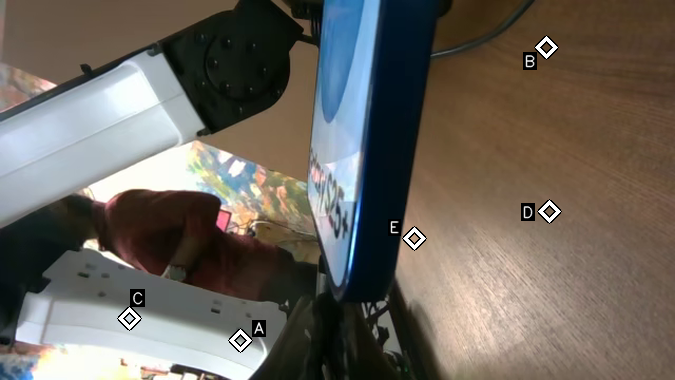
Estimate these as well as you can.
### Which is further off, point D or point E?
Point E

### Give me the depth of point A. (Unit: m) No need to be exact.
0.29 meters

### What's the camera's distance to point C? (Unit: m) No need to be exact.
0.26 meters

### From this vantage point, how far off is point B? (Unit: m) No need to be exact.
0.37 meters

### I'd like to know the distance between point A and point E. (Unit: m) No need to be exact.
0.29 meters

